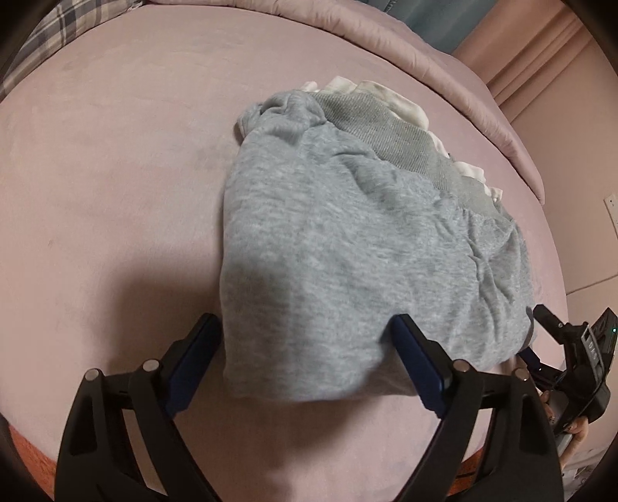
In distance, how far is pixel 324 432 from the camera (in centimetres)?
10.4

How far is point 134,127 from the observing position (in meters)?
0.128

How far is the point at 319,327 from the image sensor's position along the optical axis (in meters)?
0.089

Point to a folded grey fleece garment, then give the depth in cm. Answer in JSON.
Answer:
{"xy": [347, 239], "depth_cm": 11.2}

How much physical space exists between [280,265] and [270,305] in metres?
0.016

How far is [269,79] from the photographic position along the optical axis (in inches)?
8.14

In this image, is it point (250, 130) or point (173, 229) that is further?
point (250, 130)

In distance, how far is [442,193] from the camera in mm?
170

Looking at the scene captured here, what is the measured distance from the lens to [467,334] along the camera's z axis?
120 mm

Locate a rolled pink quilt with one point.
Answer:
(443, 65)

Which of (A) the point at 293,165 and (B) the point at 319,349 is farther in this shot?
(A) the point at 293,165

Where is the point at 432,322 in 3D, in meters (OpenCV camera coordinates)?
(0.068, 0.038, 0.115)

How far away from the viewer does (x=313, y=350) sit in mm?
87

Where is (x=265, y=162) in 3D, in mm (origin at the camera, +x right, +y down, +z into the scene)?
(-23, -46, 113)

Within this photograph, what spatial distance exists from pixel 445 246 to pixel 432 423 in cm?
13.6

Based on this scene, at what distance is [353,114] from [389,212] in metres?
0.079

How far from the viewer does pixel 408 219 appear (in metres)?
0.136

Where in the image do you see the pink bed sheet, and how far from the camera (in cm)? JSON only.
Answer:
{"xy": [115, 173], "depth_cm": 11.2}

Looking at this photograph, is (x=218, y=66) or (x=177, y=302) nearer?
(x=177, y=302)

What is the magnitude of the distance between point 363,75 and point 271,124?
0.305 metres
